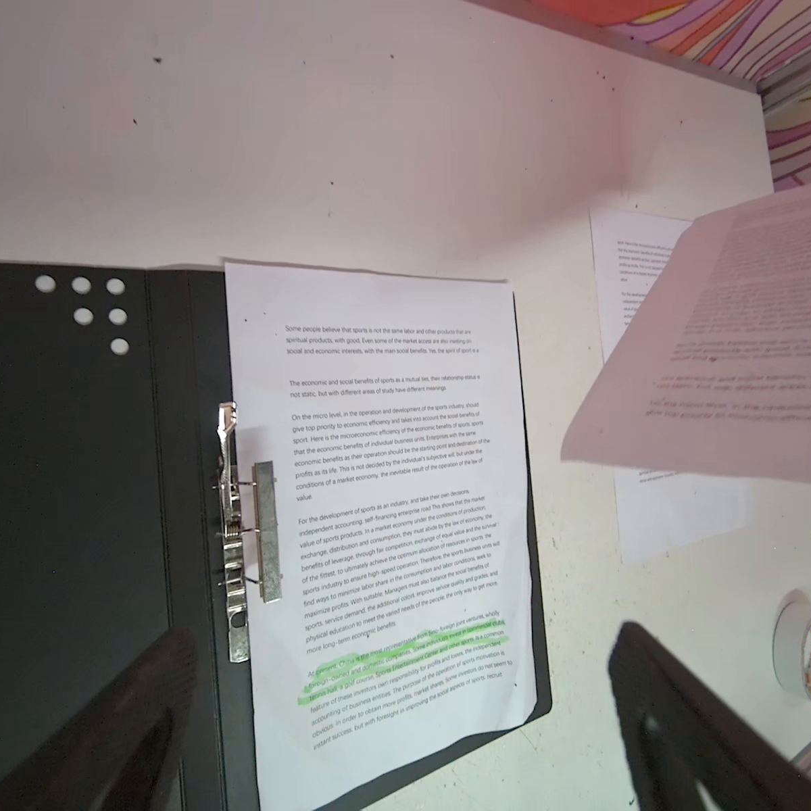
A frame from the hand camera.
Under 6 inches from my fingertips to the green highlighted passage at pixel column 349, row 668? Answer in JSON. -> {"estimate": false}
